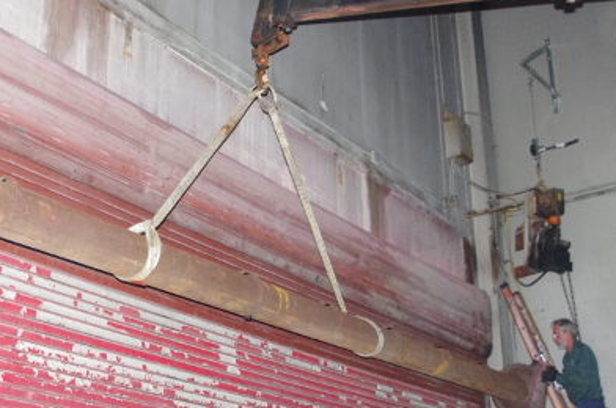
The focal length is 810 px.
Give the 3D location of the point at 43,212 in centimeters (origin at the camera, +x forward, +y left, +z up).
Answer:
(367, 124, -4)

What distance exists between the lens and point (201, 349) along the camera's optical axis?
5217 millimetres

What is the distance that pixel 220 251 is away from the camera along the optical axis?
562 cm

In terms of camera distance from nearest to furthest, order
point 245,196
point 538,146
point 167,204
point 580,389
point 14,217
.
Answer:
point 14,217 → point 167,204 → point 245,196 → point 580,389 → point 538,146

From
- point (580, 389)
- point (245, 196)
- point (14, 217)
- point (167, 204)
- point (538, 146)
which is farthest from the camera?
point (538, 146)

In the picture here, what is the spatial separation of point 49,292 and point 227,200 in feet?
5.71

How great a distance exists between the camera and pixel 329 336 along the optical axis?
17.7ft

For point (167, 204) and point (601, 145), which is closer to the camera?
point (167, 204)

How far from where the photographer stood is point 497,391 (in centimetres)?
775

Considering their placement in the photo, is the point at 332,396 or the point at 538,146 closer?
the point at 332,396

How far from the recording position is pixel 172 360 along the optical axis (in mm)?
4967

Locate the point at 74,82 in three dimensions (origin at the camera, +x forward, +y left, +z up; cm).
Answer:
(471, 138, 72)

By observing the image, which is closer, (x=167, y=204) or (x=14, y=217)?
(x=14, y=217)

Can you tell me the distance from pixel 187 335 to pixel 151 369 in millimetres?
414

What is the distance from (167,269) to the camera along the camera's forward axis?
4269 mm

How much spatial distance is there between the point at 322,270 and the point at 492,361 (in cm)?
322

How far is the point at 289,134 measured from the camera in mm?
6779

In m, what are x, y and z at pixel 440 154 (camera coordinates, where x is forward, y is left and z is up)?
(9.48, -1.49, 0.56)

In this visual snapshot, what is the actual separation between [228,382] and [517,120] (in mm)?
5993

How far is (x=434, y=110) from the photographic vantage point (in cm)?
961

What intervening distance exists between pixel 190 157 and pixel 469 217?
4.91 m

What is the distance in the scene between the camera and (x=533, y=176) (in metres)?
9.64

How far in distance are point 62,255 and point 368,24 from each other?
5.47 meters
